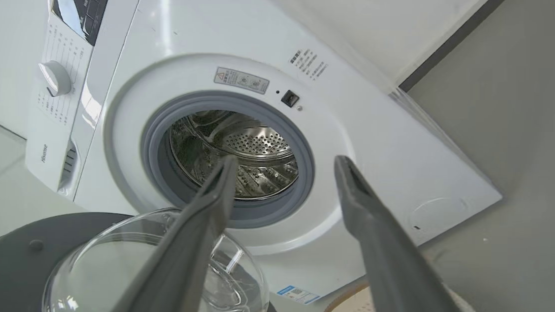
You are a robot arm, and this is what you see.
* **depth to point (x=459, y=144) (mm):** 649
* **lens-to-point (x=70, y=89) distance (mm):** 408
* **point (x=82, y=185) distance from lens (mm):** 536
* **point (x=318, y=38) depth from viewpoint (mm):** 325
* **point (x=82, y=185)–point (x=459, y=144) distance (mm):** 925
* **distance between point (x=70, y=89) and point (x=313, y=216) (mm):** 516
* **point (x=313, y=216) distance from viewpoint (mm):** 557
